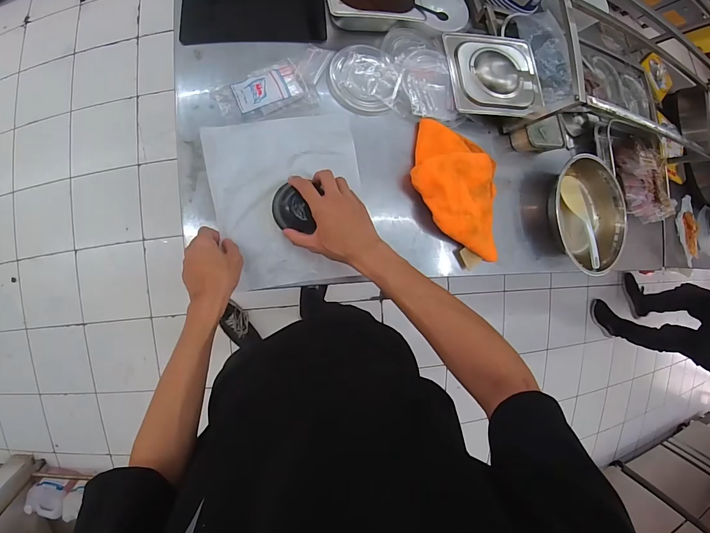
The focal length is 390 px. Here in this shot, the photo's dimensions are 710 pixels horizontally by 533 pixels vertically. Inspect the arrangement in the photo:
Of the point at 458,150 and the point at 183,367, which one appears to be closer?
the point at 183,367

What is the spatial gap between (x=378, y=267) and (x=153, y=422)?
13.66 inches

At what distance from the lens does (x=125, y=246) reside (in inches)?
52.04

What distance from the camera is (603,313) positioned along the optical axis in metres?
1.87

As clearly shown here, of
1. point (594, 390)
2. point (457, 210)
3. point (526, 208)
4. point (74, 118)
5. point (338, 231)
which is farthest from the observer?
point (594, 390)

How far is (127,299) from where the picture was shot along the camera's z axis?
1.33 metres

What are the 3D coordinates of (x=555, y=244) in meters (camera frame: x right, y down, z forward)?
(0.445, -0.061, 0.779)

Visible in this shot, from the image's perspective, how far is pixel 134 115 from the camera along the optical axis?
130.2 cm

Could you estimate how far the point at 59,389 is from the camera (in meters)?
1.24

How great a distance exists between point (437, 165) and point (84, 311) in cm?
141.1

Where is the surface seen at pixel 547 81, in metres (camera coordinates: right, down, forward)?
(0.391, -0.363, 0.636)

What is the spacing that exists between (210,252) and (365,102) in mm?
360

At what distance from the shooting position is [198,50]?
22.57 inches

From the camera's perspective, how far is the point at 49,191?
48.59 inches

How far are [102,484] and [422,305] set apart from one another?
0.43m

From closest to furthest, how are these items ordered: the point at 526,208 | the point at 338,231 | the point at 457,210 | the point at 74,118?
the point at 338,231 < the point at 457,210 < the point at 526,208 < the point at 74,118

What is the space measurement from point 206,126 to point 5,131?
4.784 feet

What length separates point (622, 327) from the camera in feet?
6.14

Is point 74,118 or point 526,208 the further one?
point 74,118

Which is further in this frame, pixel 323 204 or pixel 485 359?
pixel 323 204

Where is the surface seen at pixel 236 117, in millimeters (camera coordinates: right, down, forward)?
(-175, -242, 572)

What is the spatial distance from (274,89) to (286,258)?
27.7 cm

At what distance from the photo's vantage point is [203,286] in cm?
48.8
